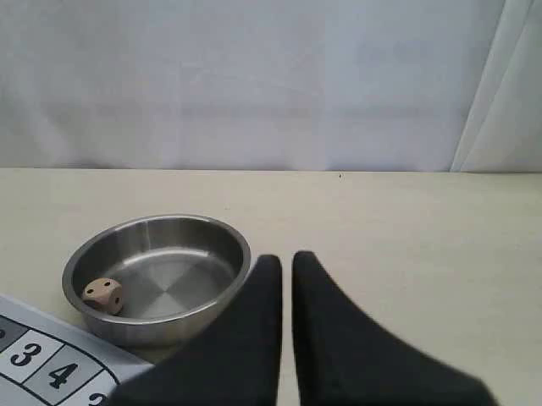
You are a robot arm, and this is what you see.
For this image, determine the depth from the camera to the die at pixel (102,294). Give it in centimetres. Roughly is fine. 40
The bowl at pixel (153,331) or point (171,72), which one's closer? bowl at pixel (153,331)
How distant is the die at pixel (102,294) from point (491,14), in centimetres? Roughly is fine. 62
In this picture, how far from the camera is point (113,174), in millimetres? 701
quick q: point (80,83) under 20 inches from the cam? Nope.
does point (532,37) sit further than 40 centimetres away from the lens Yep.
